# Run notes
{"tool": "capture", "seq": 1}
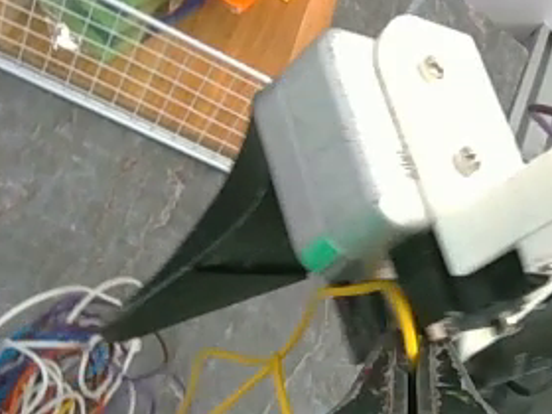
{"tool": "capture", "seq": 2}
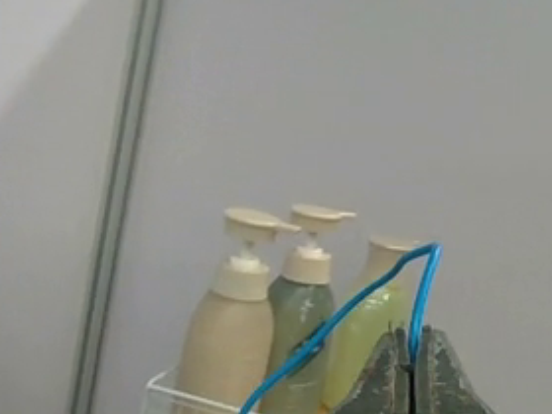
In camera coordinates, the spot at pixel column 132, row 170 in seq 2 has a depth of 1.132 meters.
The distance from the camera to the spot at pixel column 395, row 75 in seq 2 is 0.925 meters.
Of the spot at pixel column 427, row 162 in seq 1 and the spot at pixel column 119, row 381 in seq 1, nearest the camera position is the spot at pixel column 427, row 162 in seq 1.
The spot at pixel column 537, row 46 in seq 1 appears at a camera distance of 0.719 meters.
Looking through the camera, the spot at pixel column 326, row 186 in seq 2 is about 0.981 meters away.
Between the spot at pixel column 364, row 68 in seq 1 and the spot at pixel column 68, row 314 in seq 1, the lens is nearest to the spot at pixel column 364, row 68 in seq 1.
